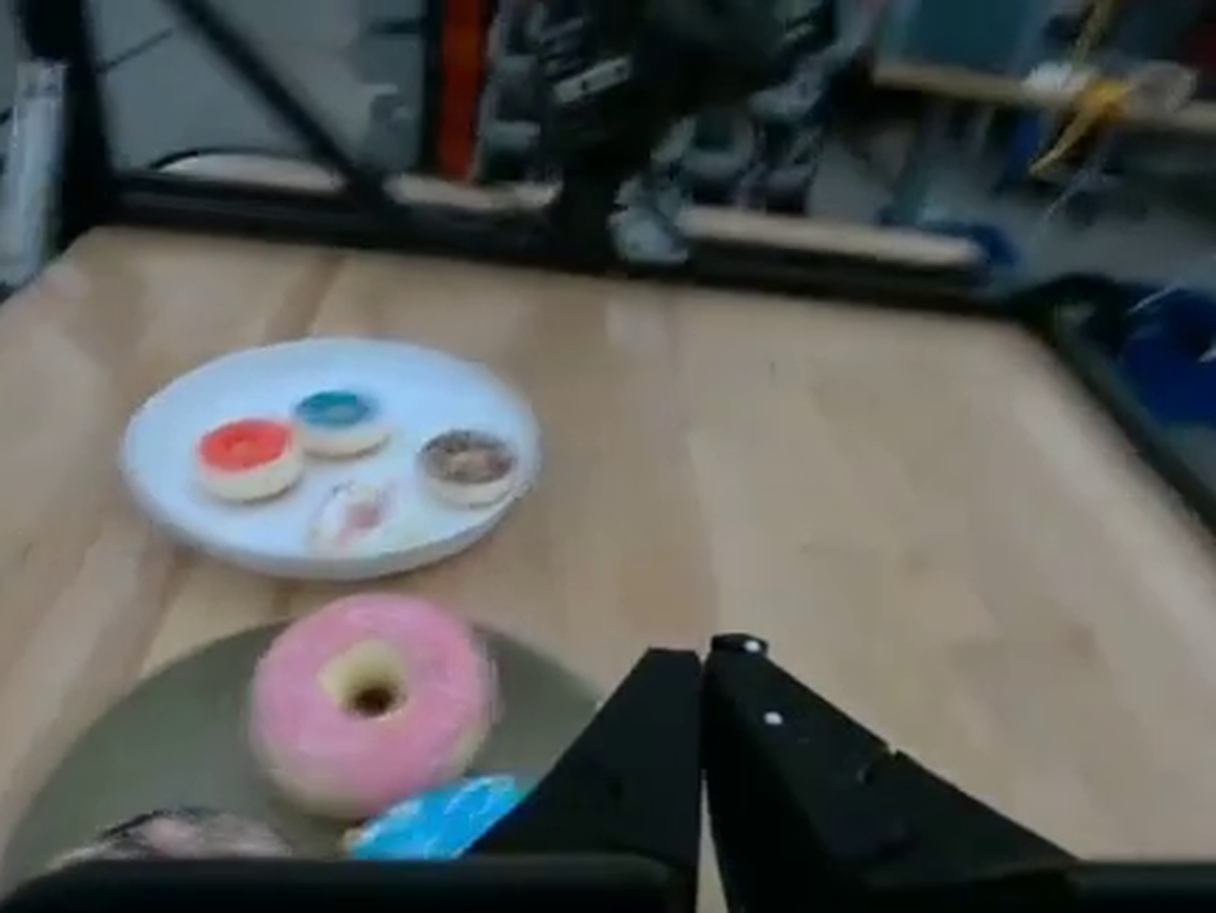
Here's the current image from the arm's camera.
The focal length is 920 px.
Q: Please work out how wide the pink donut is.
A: 83 millimeters
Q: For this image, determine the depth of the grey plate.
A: 308 millimeters
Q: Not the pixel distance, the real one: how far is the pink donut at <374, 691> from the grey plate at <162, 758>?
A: 73 millimeters
